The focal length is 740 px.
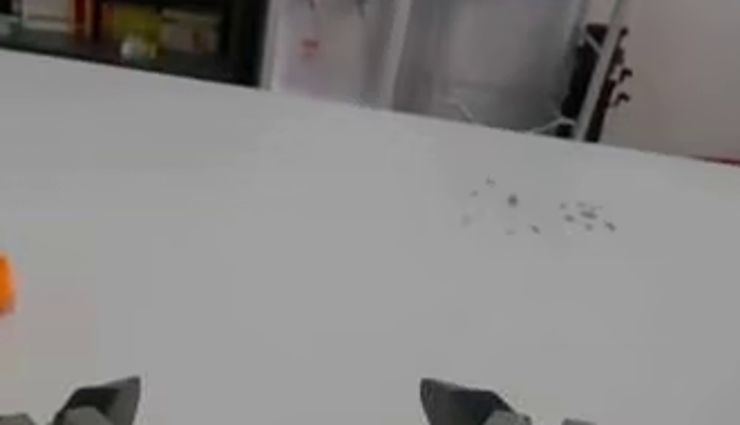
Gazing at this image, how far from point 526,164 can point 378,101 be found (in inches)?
40.63

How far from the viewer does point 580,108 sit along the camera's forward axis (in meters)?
1.875

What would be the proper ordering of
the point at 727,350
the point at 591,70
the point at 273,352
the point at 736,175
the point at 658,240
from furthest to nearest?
the point at 591,70, the point at 736,175, the point at 658,240, the point at 727,350, the point at 273,352

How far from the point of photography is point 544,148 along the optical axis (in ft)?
2.250

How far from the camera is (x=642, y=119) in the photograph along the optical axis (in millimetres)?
2038

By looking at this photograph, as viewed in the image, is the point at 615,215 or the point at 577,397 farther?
the point at 615,215

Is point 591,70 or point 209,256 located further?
point 591,70

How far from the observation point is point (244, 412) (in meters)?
0.329

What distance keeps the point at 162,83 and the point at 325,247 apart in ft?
0.973

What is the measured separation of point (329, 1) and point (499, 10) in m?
0.522

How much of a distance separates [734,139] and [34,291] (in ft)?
6.642

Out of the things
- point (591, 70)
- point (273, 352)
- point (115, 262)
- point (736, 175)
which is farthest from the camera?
point (591, 70)

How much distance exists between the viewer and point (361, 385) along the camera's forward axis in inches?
14.29

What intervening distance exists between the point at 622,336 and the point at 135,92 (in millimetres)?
436

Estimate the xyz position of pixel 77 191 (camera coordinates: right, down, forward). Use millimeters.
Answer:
(-196, -14, 473)

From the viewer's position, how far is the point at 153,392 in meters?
0.328

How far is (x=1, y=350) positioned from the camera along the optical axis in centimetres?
32.9

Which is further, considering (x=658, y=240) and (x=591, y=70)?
(x=591, y=70)

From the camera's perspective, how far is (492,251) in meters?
0.504

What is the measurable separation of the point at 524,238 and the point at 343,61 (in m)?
1.170

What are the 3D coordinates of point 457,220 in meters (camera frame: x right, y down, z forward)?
(0.058, 0.006, 0.534)

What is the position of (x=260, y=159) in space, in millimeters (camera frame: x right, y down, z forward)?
(-85, -40, 566)

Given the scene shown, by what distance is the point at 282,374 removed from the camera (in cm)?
35.7
